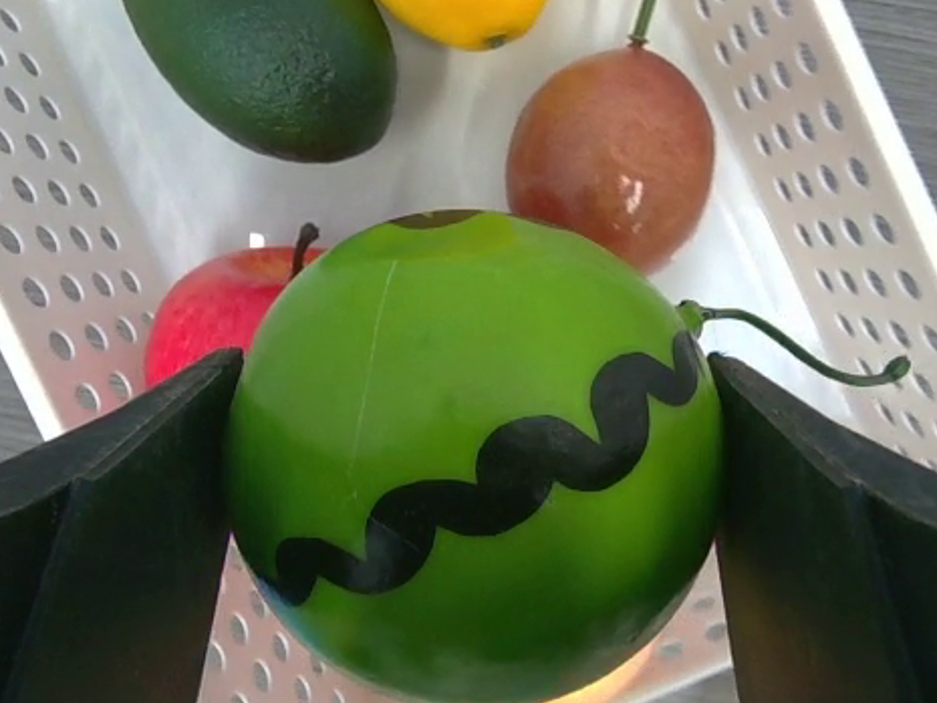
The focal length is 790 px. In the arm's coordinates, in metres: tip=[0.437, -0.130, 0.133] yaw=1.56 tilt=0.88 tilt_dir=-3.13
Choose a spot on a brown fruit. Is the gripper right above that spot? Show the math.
Brown fruit: pixel (611, 154)
Spot straight below the gripper: (468, 373)
Error right in the image ≈ 0.034 m
Error up in the image ≈ 0.050 m
Image right, in the arm's axes = (cos(yaw), sin(yaw)) = (cos(1.56), sin(1.56)) = (0.011, 1.000)
Image up, in the arm's axes = (-sin(yaw), cos(yaw)) = (-1.000, 0.011)
Move = error right · image right + error up · image up = 0.034 · (0.011, 1.000) + 0.050 · (-1.000, 0.011) = (-0.050, 0.035) m
Goal = tip + move = (0.437, -0.130) + (-0.050, 0.035) = (0.387, -0.095) m
Distance to move = √((-0.050)² + 0.035²) = 0.061 m
Lined up (within 0.02 m)? 0.061 ≥ 0.02, so no
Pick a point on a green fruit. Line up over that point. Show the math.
Green fruit: pixel (262, 29)
Spot straight below the gripper: (468, 373)
Error right in the image ≈ -0.056 m
Error up in the image ≈ 0.082 m
Image right, in the arm's axes = (cos(yaw), sin(yaw)) = (cos(1.56), sin(1.56)) = (0.011, 1.000)
Image up, in the arm's axes = (-sin(yaw), cos(yaw)) = (-1.000, 0.011)
Move = error right · image right + error up · image up = -0.056 · (0.011, 1.000) + 0.082 · (-1.000, 0.011) = (-0.083, -0.055) m
Goal = tip + move = (0.437, -0.130) + (-0.083, -0.055) = (0.354, -0.185) m
Distance to move = √((-0.083)² + (-0.055)²) = 0.100 m
Lined up before the move (within 0.02 m)? 0.100 ≥ 0.02, so no
